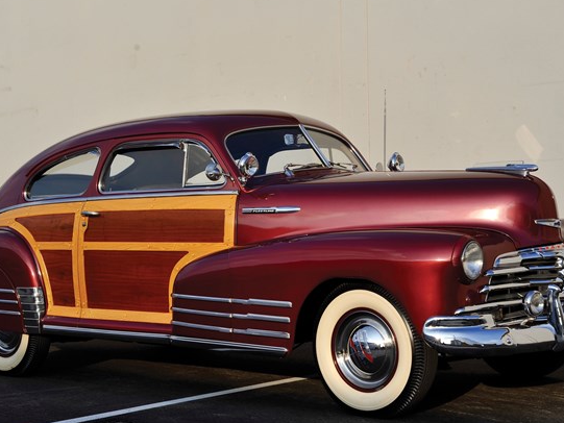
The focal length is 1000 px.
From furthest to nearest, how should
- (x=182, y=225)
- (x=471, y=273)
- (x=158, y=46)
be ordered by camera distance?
(x=158, y=46) → (x=182, y=225) → (x=471, y=273)

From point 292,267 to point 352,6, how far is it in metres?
5.66

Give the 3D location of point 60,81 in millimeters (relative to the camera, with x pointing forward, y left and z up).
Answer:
(13917, 3075, 1806)

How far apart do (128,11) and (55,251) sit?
271 inches

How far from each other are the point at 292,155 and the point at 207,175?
72 centimetres

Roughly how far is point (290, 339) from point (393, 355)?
2.09ft

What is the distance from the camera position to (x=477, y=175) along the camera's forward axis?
5.74 metres

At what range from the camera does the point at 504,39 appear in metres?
9.47

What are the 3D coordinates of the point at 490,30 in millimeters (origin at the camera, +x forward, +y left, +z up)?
(9554, -1979, 1717)

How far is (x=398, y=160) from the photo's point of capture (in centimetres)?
703

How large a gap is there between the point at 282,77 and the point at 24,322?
211 inches

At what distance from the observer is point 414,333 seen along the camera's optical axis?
17.0ft

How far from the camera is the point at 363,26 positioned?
1052 centimetres

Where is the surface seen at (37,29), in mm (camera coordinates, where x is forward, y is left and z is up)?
(14306, 3505, 2602)

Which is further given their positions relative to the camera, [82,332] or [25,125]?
[25,125]

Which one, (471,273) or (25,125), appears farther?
(25,125)

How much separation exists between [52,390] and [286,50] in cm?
590

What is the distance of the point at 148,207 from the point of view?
6411 millimetres

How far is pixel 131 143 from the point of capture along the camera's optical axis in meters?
6.70

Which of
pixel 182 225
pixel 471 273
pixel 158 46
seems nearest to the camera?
pixel 471 273

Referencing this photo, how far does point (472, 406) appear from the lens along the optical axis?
566 cm

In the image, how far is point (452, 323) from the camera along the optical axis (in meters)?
5.01

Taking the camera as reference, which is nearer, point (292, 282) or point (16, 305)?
point (292, 282)
